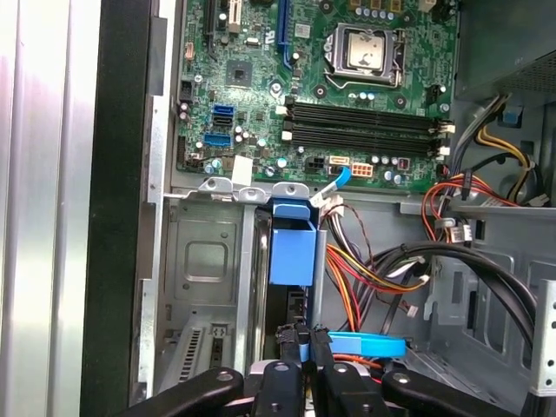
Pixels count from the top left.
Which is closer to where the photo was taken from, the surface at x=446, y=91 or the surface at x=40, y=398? the surface at x=40, y=398
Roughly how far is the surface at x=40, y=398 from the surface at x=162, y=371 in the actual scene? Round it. about 0.09 meters
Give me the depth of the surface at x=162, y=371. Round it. about 0.22 meters
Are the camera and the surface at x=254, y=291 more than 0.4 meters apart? nope
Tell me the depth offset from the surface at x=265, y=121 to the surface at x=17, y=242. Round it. about -0.17 meters
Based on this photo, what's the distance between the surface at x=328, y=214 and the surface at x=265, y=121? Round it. about 0.10 meters
